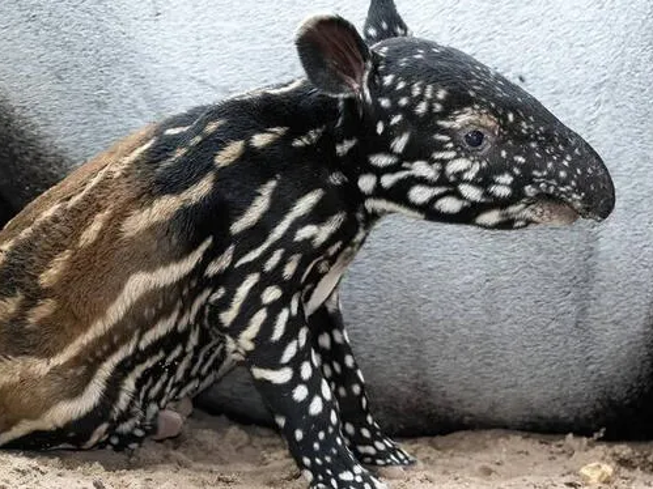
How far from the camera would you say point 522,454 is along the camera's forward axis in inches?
178

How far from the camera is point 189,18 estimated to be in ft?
15.4

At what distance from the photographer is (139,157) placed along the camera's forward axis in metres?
3.97

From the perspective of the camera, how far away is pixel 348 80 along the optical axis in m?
3.72

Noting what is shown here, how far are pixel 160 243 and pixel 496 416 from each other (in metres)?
1.33

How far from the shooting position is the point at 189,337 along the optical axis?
159 inches

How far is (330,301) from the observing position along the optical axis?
4.26m

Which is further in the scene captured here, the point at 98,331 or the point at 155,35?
the point at 155,35

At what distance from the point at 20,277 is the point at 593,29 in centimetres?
180

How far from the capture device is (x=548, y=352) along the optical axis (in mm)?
4627

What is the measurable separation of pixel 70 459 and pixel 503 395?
130cm

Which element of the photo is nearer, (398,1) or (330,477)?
(330,477)

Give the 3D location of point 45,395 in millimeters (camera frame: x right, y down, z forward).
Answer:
(-711, 382, 3994)

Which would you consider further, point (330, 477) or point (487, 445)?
point (487, 445)

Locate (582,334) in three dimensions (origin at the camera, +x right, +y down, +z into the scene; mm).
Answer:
(745, 260, 4604)

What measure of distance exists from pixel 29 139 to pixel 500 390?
1.57 metres

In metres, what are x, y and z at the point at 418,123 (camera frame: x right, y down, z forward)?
(0.22, -0.29, 3.75)

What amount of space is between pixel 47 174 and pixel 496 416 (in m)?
1.51

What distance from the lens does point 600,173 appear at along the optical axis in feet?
12.4

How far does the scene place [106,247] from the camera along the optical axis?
390 centimetres

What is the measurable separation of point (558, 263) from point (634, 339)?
31cm
